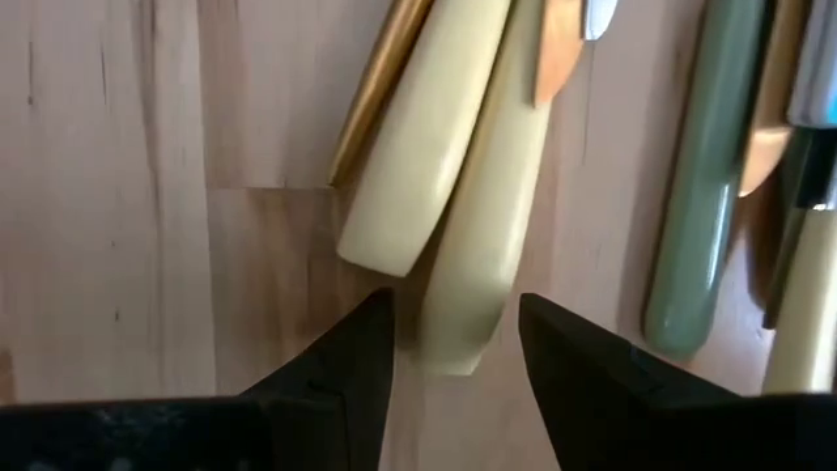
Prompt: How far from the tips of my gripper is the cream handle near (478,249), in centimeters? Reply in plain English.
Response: The separation between the fingertips and the cream handle near (478,249) measures 2.1 centimeters.

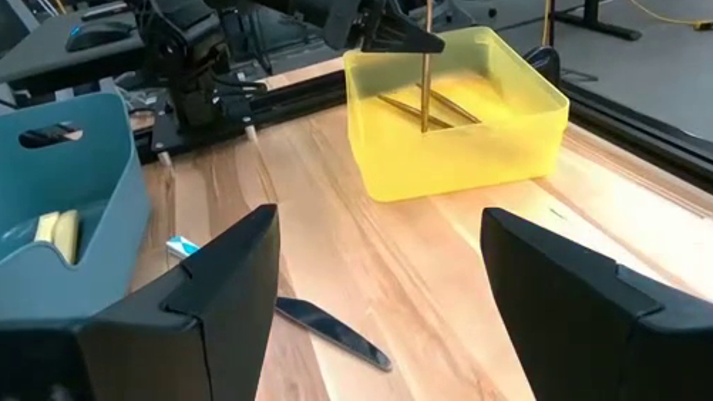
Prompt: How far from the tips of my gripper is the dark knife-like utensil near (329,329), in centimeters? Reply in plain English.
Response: The separation between the fingertips and the dark knife-like utensil near (329,329) measures 22.3 centimeters.

